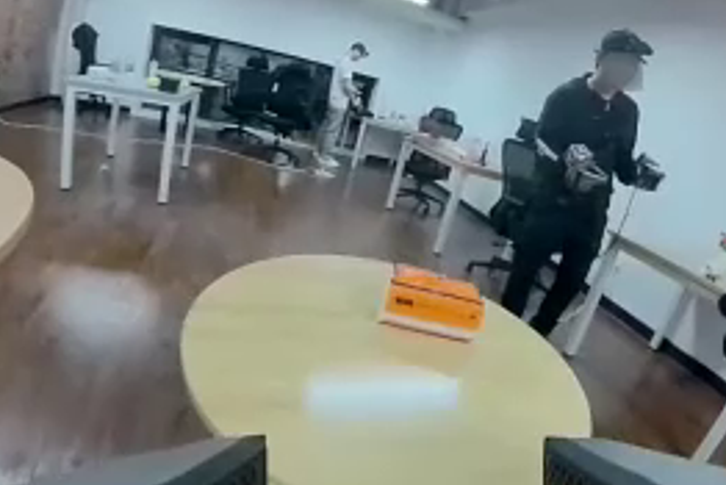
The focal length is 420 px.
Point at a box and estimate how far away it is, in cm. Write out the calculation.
Position in the image: (433, 300)
Opposite edges: (387, 293), (484, 317)
Apparent span = √((484 − 387)² + (317 − 293)²) = 100 px
Real span ≈ 15.3 cm
Distance from the camera = focal length × real span ÷ apparent span = 420 × 15.3 ÷ 100 = 64.3 cm
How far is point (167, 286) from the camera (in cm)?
172.2
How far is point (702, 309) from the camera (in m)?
2.371
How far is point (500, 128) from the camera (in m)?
4.679
